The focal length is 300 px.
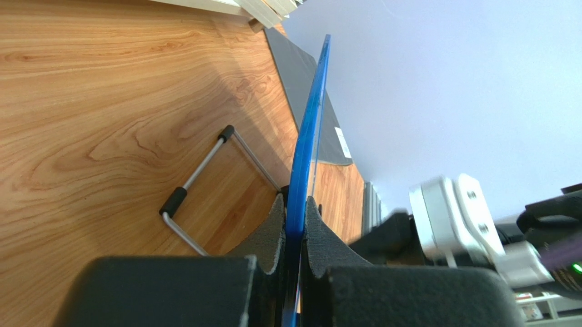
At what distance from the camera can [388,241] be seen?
230 millimetres

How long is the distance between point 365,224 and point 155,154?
537 mm

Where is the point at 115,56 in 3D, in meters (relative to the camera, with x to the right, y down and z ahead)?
(-0.146, -0.090, 0.238)

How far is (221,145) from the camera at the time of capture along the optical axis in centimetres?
31.7

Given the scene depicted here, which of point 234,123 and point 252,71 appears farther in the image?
point 252,71

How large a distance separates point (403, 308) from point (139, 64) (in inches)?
11.43

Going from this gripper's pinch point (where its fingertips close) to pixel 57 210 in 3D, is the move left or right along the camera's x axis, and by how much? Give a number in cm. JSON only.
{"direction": "left", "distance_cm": 13.1}

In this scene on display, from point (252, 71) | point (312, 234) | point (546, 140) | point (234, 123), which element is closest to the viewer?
point (312, 234)

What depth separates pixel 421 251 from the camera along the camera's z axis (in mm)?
210

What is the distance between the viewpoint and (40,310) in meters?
0.140

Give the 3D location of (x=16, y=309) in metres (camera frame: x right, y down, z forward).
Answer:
(-0.127, 0.065, 0.134)

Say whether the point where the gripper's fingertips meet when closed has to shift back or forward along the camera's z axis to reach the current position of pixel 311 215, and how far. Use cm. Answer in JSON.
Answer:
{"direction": "back", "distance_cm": 3.4}

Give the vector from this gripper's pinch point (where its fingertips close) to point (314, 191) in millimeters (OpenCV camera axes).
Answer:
(33, 24, 347)

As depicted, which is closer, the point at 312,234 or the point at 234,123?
the point at 312,234

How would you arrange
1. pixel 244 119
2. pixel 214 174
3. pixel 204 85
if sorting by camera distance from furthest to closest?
1. pixel 244 119
2. pixel 204 85
3. pixel 214 174

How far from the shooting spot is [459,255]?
15.8 cm

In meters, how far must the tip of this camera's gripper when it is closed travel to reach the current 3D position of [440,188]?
0.088

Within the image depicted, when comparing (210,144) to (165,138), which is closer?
(165,138)

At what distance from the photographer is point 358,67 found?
74.7 centimetres

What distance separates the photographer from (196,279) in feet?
0.107

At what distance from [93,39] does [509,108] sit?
2.700 feet

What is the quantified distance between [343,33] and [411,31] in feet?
0.527

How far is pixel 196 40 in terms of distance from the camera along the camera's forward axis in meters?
0.355

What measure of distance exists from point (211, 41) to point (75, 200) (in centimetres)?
28.2

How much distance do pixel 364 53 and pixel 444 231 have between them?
659mm

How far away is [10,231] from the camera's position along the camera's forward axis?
0.142 metres

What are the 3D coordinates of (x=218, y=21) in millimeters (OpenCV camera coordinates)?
(-111, -211, 427)
